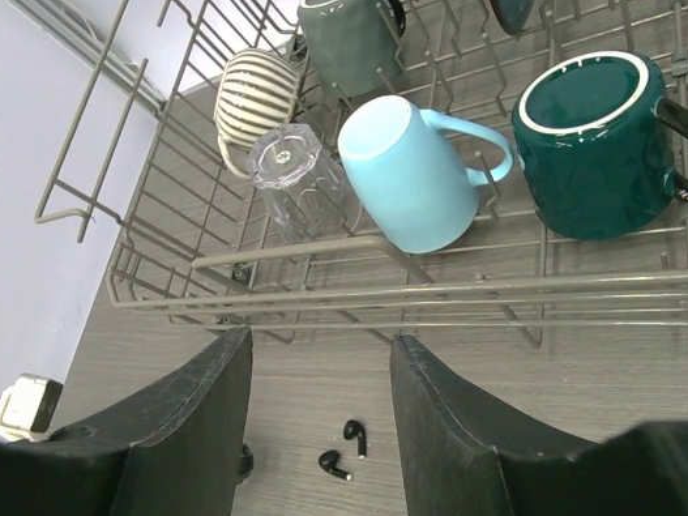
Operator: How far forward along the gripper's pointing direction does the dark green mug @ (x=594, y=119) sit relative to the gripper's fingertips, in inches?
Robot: 6.6 in
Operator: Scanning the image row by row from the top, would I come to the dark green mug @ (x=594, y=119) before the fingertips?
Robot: yes
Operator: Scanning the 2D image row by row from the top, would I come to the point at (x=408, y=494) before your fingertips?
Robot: no
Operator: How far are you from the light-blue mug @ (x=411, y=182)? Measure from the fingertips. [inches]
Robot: 9.0 in
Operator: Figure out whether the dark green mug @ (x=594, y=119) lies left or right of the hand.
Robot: right
